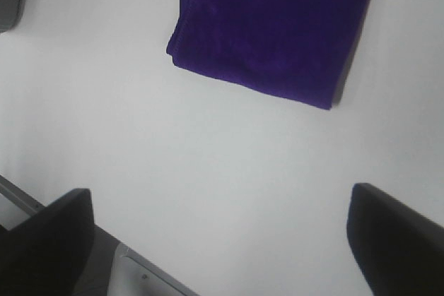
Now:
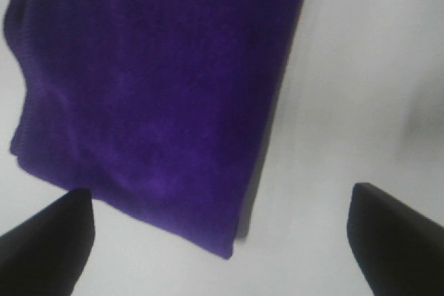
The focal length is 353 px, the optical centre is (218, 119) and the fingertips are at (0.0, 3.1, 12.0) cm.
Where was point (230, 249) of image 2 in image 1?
[329, 105]
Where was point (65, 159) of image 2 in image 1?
[209, 53]
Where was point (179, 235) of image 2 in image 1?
[292, 99]
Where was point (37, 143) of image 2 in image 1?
[189, 43]
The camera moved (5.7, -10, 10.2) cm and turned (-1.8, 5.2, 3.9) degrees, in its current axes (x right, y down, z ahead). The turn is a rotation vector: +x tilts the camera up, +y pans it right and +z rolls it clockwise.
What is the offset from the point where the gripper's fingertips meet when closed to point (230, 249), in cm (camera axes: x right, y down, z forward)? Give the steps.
Match in image 1: (329, 105)
Lens distortion: small
Without the rotation = (329, 105) rotated by (1.8, -5.2, -3.9) degrees = (293, 88)
Disparity in y = 88 - 249 = -161 px
Pixels from centre = 88 - 119 = -31 px
Depth = (focal length · move down - pixels from centre · move ahead) / disparity = (353 · (-10) - (-31) · 10.2) / (-161) = (-3530 - (-316.2)) / (-161) = -3213.8 / (-161) = 20.0 cm
Right of the camera = (x - centre x) · depth / focal length = (230 - 218) · 20.0 / 353 = 0.7 cm
Down from the camera = (y - centre y) · depth / focal length = (249 - 119) · 20.0 / 353 = 7.4 cm
Offset = (right, down, depth) - fingertips = (0.7, 7.4, 20.0) - (0.0, 3.1, 12.0) = (0.7, 4.3, 8.0) cm
Between the fingers? no
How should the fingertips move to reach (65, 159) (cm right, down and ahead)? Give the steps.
Match in image 1: (209, 53)
Lens distortion: small
Without the rotation = (209, 53) rotated by (1.8, -5.2, -3.9) degrees = (172, 43)
Disparity in y = 43 - 159 = -116 px
Pixels from centre = 43 - 119 = -76 px
Depth = (focal length · move down - pixels from centre · move ahead) / disparity = (353 · (-10) - (-76) · 10.2) / (-116) = (-3530 - (-775.2)) / (-116) = -2754.8 / (-116) = 23.7 cm
Right of the camera ≈ -10.2 cm
Down from the camera ≈ 2.6 cm
Offset = (right, down, depth) - fingertips = (-10.2, 2.6, 23.7) - (0.0, 3.1, 12.0) = (-10.2, -0.5, 11.7) cm
Between the fingers? no
